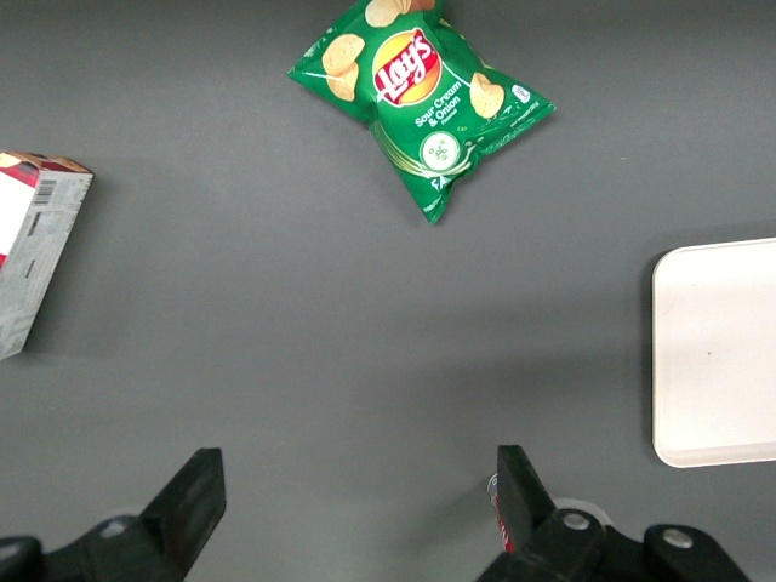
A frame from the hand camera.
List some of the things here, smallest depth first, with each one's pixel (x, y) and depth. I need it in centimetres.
- green chip bag: [431, 104], 43.6 cm
- cardboard box: [41, 197], 46.1 cm
- white plastic tray: [714, 307], 53.3 cm

